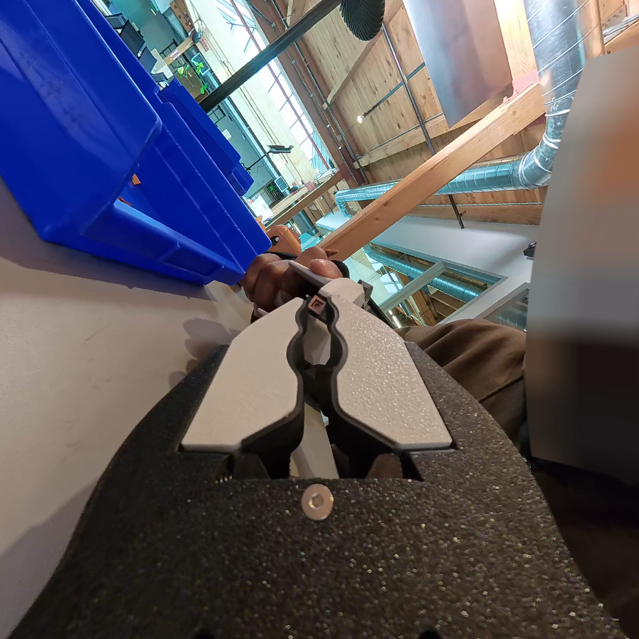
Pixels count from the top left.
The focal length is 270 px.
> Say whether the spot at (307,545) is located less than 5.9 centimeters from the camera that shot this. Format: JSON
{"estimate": true}
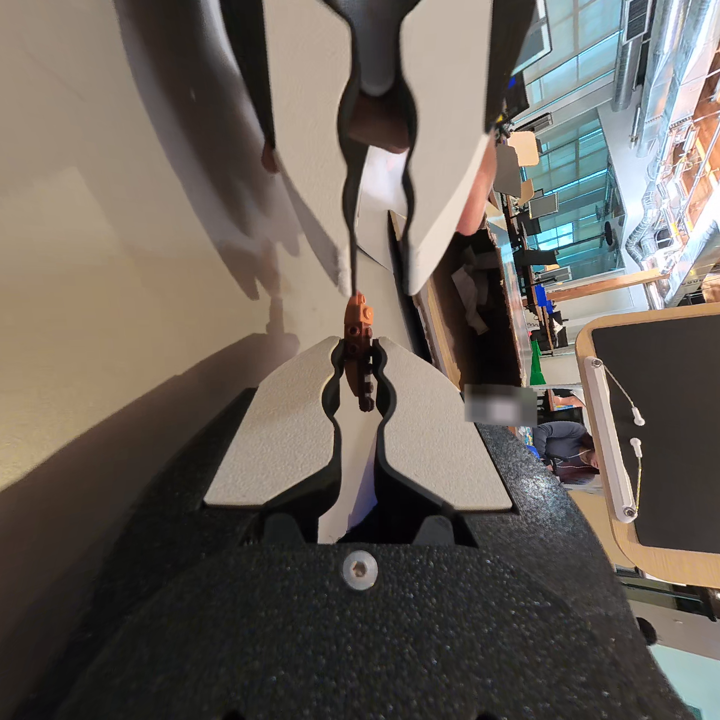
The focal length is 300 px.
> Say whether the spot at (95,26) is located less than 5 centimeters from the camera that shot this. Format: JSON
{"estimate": false}
